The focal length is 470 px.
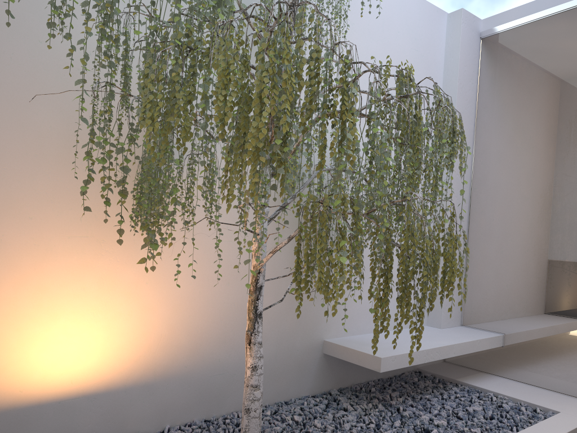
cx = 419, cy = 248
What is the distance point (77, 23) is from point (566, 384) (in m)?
4.00

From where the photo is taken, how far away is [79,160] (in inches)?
98.8

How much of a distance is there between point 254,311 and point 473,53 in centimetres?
318

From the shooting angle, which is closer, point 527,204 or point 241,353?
point 241,353

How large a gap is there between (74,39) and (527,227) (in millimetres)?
3336

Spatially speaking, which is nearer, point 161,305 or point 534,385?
point 161,305

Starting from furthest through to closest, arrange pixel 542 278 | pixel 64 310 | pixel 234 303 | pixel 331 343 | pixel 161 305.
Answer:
pixel 542 278 > pixel 331 343 > pixel 234 303 > pixel 161 305 > pixel 64 310

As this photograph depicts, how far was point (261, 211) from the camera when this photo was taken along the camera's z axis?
2.65 metres

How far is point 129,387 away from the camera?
274 centimetres

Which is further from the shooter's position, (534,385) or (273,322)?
(534,385)

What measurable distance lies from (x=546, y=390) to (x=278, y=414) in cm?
213

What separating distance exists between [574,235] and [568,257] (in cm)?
18

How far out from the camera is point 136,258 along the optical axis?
8.95 ft

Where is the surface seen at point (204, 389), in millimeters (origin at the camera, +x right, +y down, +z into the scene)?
(-1381, 906, 3051)

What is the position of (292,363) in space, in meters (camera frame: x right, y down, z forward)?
(-0.94, 0.85, 3.50)

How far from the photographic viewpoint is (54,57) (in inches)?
95.0

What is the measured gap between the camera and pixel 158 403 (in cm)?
285

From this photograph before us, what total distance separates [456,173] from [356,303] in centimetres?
151

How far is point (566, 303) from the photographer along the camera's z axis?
12.6 ft

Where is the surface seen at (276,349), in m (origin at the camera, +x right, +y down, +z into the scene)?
(-1.03, 0.72, 3.40)

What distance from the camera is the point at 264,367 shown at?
3340 millimetres

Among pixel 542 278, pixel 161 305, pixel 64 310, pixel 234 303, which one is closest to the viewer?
pixel 64 310

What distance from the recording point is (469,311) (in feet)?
14.9
